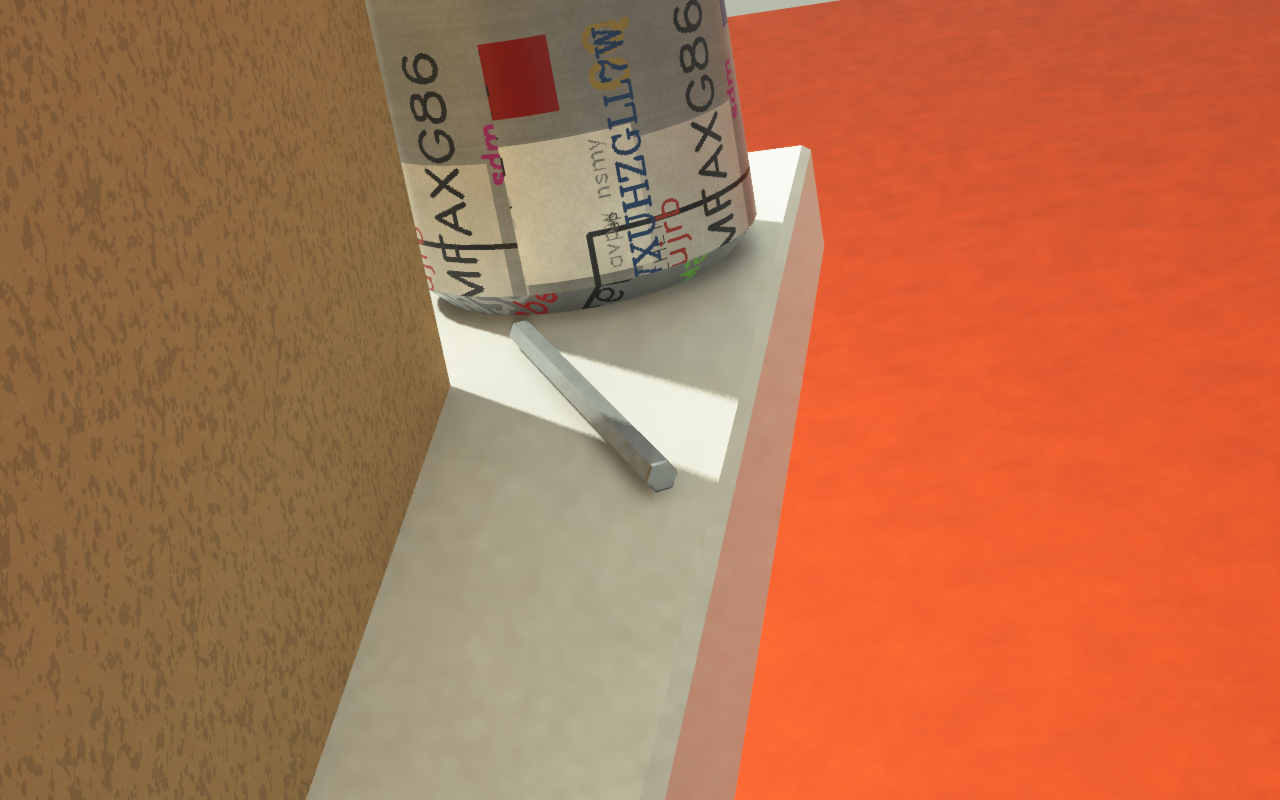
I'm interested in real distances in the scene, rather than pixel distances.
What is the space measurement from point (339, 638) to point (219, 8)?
0.258 feet

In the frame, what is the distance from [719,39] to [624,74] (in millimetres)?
28

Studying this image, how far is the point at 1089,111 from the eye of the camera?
3.048 metres

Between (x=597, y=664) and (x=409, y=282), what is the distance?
0.344 ft

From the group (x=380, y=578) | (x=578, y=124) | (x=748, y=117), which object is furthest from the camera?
(x=748, y=117)

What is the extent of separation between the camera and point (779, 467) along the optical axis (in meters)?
0.319

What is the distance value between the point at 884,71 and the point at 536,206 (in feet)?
11.269

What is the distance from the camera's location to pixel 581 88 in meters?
0.332

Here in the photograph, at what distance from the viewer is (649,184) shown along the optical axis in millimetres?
342

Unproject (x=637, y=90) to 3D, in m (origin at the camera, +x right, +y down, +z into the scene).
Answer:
(0.000, -0.059, 0.336)

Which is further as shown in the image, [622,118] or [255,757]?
[622,118]

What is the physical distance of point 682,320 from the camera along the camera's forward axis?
1.100ft

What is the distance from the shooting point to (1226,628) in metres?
1.394

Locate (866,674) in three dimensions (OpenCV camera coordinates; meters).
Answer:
(0.183, 0.221, 1.422)

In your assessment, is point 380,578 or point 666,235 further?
point 666,235

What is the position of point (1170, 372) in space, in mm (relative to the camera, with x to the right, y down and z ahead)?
(572, -30, 1900)

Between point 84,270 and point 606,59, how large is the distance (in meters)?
0.187

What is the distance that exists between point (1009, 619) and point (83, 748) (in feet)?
4.523

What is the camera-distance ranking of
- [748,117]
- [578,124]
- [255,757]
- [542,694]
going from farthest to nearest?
[748,117], [578,124], [542,694], [255,757]

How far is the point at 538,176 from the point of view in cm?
33.7

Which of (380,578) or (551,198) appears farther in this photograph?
(551,198)

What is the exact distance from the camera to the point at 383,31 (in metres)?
0.341

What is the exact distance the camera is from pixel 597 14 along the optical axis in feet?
1.078
